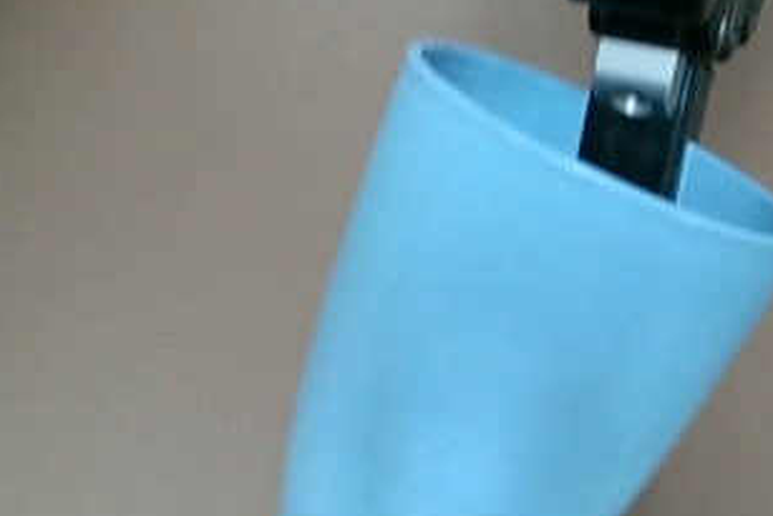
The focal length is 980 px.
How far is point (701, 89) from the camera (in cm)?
27.2
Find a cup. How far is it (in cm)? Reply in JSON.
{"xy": [535, 318], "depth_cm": 21.5}
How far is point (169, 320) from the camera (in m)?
0.480
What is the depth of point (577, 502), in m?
0.236
